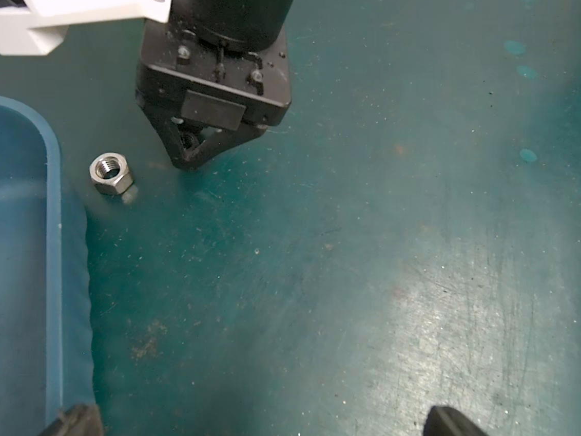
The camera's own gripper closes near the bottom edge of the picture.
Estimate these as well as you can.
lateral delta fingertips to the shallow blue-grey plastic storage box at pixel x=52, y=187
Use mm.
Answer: left: 94 millimeters
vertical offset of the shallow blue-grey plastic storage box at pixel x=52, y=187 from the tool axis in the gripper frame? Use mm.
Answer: up: 35 millimeters
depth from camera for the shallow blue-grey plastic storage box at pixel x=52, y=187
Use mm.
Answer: 154 millimeters
